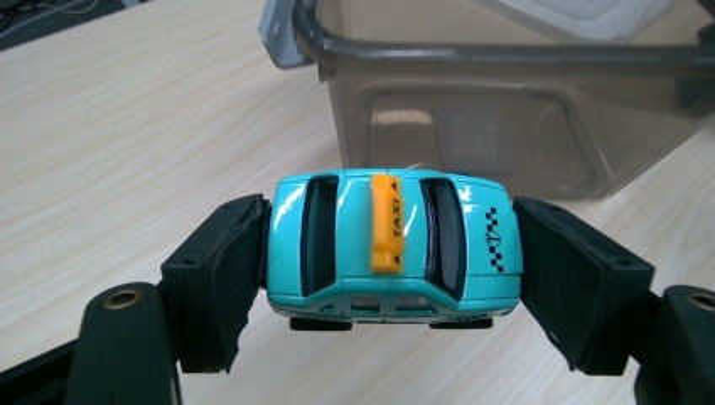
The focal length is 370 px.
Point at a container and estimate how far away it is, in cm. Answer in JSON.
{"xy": [466, 97], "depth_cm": 17.0}
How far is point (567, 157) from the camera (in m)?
0.216
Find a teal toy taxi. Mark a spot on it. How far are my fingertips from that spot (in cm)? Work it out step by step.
Where the fingertips would meet: at (390, 223), depth ≈ 11.2 cm
Teal toy taxi: at (395, 247), depth ≈ 7.8 cm
Ahead = object depth − fingertip depth = 7.8 − 11.2 = -3.4 cm
Right of the fingertips ≈ -0.2 cm
Down from the fingertips ≈ 0.3 cm
Distance = √(ahead² + right² + down²) = √((-3.4)² + (-0.2)² + 0.3²) = 3.4 cm
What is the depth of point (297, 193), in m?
0.089
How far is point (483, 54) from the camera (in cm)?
14.6
